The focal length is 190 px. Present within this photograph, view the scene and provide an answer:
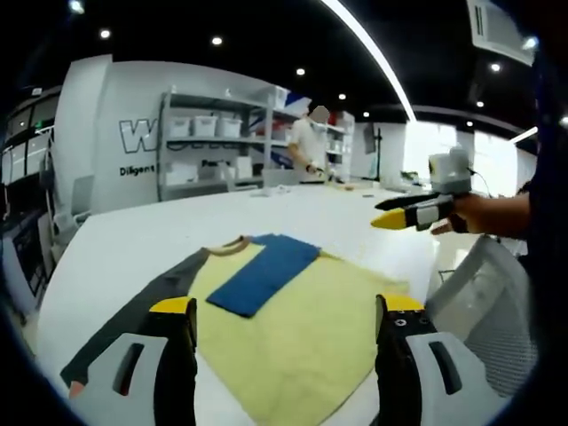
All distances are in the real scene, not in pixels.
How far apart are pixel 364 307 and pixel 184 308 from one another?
0.937ft

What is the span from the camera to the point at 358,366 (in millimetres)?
163

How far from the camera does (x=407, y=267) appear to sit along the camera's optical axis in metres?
0.39

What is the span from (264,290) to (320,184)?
1.70 m

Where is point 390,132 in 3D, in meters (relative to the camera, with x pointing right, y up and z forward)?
(3.111, 2.433, 4.756)

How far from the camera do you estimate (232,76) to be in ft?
8.16

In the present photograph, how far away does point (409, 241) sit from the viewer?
53.6 centimetres

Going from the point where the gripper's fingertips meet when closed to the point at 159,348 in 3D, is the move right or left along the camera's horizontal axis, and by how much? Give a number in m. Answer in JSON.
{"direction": "left", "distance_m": 0.050}

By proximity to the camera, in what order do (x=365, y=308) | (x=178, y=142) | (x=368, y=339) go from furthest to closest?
(x=178, y=142), (x=365, y=308), (x=368, y=339)

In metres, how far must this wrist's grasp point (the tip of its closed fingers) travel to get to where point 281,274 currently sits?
0.25

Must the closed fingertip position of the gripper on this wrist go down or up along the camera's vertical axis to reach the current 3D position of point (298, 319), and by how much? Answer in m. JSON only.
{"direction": "down", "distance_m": 0.109}

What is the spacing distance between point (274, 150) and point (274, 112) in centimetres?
87.6

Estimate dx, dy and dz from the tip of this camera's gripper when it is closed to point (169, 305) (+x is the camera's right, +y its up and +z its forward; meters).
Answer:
(-0.065, -0.003, -0.041)

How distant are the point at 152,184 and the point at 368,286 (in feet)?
8.88

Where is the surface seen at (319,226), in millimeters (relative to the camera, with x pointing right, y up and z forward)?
(112, -49, 662)

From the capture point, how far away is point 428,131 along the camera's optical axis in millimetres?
3994

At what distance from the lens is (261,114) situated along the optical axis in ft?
9.65

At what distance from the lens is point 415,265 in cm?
38.9

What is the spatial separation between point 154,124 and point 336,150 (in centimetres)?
379.8

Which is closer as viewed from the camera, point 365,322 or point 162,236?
point 365,322

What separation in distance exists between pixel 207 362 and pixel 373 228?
26.19 inches

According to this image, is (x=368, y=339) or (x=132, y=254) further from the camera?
(x=132, y=254)

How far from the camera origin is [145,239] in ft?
1.51

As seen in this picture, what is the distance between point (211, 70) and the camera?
219.9 cm

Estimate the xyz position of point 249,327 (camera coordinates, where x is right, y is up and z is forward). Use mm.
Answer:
(-54, -162, 228)

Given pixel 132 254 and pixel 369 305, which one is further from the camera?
pixel 132 254

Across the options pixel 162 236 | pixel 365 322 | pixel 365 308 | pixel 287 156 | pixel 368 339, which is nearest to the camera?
pixel 368 339
